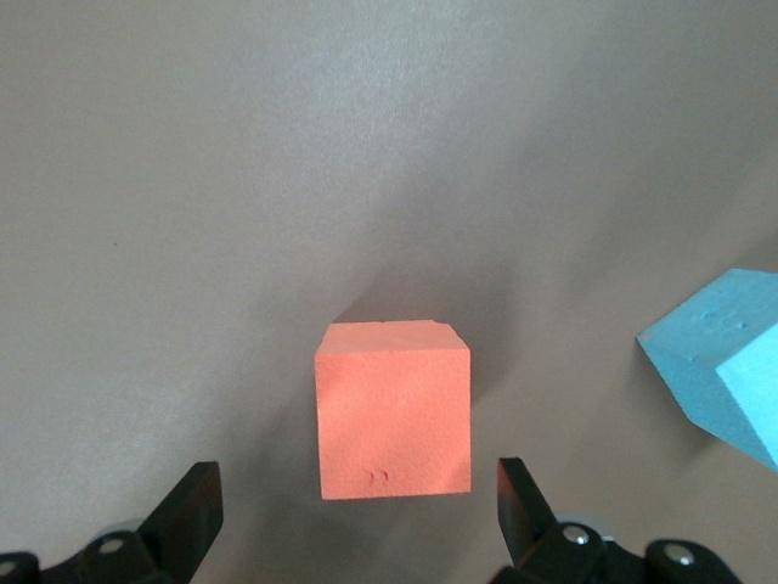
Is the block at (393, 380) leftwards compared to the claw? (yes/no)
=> no
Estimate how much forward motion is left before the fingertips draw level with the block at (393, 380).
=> ~0.8 inches
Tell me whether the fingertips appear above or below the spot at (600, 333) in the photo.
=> below
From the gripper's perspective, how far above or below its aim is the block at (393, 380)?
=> up by 1.0 inches
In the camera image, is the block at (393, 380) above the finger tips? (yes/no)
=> yes
